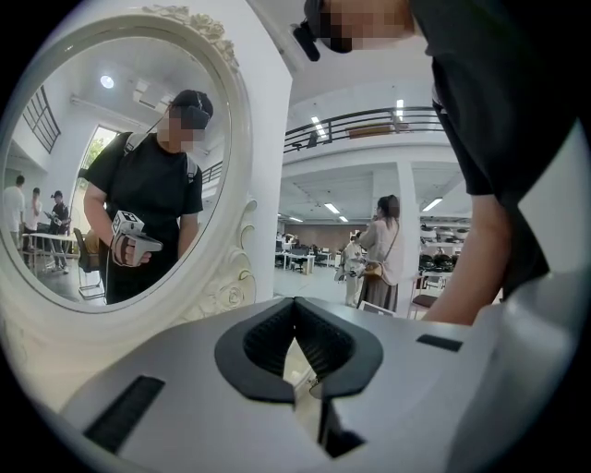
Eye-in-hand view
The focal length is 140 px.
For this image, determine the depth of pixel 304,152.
That's 256 cm.
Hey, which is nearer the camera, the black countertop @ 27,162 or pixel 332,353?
There isn't a black countertop in this view.
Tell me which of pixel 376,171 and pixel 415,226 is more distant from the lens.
It's pixel 376,171.
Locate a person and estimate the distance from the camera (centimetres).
383,250, 120 cm
